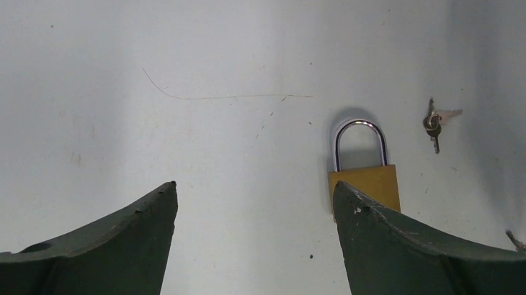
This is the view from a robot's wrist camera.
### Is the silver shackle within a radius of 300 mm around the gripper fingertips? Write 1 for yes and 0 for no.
1

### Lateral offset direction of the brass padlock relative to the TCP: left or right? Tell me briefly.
It's right for the brass padlock.

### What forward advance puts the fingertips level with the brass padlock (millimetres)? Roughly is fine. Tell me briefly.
Around 89 mm to go.

